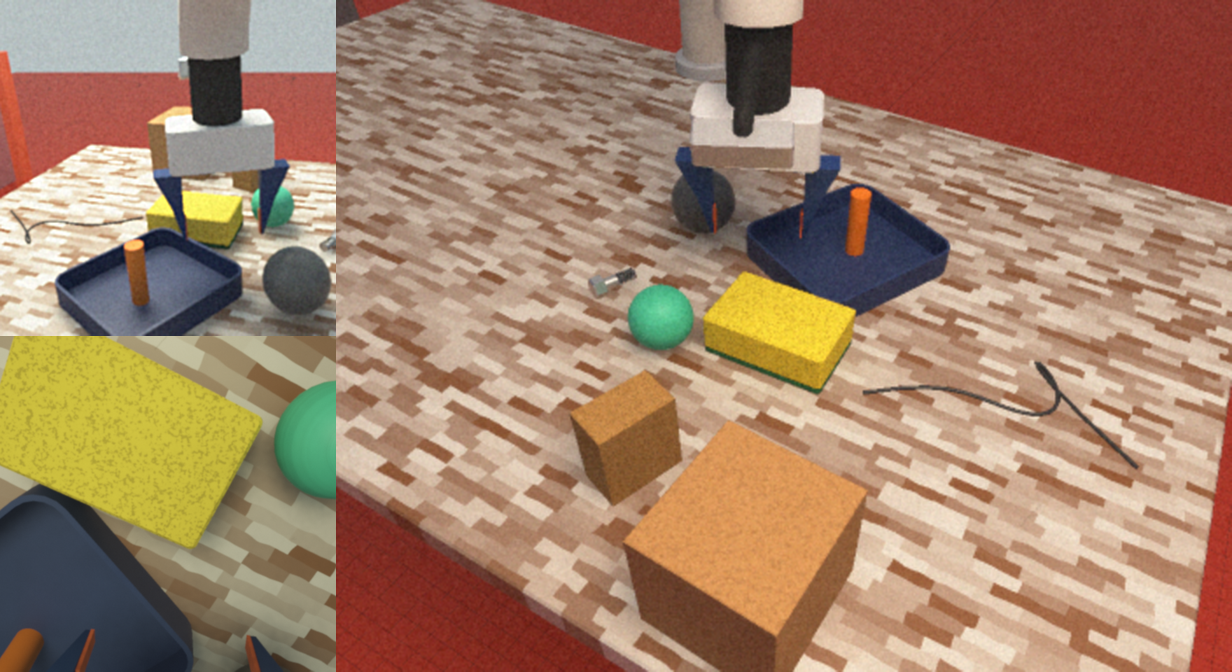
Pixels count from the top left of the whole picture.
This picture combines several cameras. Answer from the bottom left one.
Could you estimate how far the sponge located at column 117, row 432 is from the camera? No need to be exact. 16 cm.
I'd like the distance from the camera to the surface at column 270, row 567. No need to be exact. 22 cm.
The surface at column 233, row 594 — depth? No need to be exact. 23 cm.
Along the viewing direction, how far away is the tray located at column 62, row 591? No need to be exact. 23 cm.
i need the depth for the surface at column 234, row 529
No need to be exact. 21 cm.
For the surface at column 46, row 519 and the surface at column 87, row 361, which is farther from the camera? The surface at column 46, row 519.
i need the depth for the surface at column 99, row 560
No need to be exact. 22 cm.
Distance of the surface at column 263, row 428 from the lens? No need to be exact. 20 cm.
